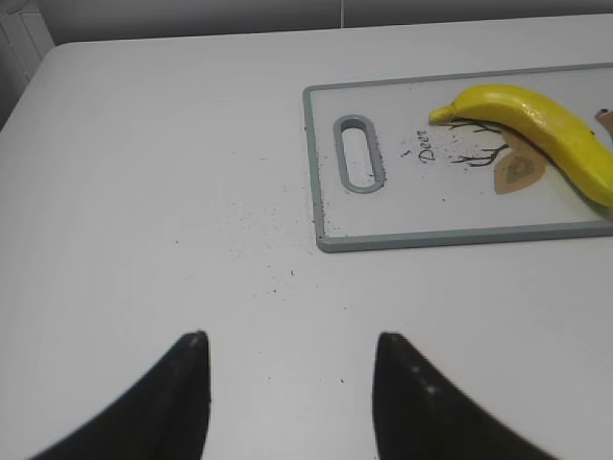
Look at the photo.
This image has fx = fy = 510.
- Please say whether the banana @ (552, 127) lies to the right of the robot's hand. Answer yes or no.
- Yes
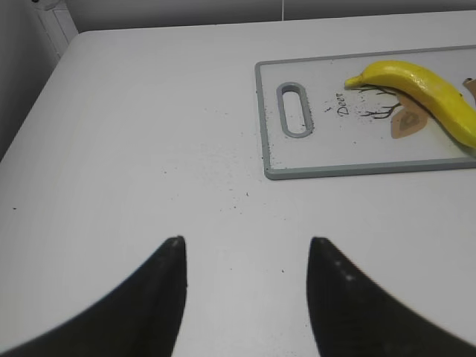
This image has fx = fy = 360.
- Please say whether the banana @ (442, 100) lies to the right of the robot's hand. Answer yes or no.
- Yes
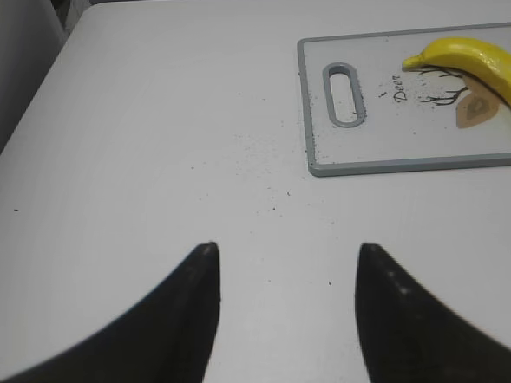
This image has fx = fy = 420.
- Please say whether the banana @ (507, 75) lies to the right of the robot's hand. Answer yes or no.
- Yes
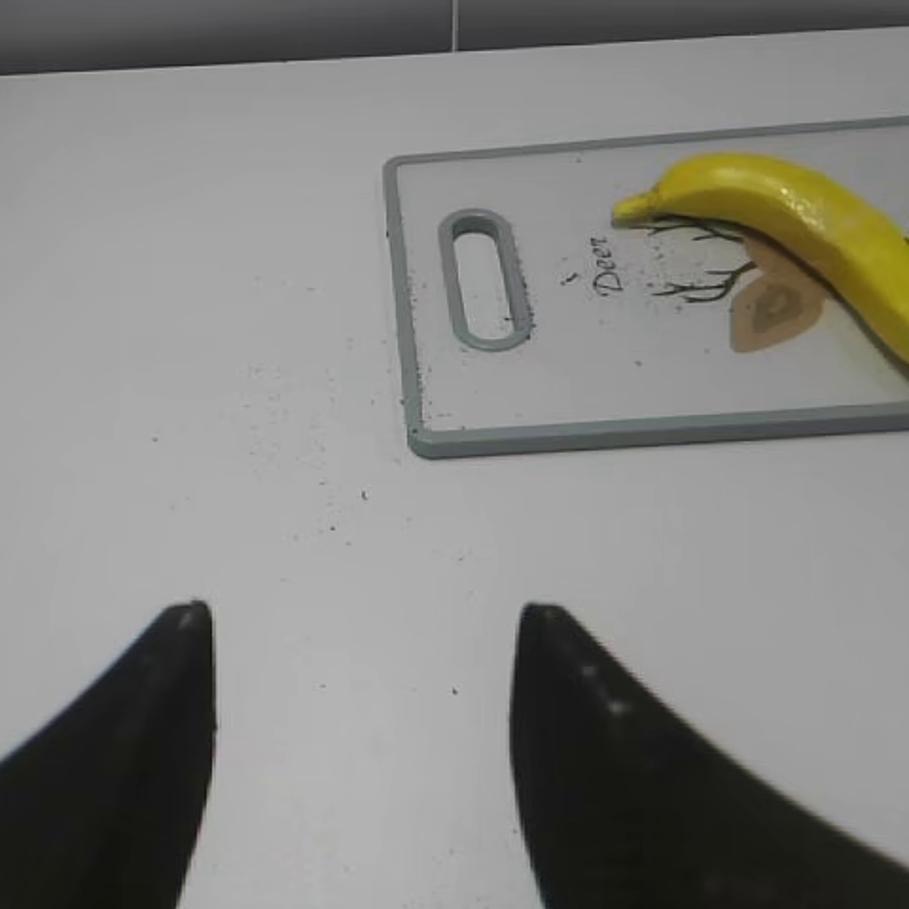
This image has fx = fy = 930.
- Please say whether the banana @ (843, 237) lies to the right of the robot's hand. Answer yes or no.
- Yes
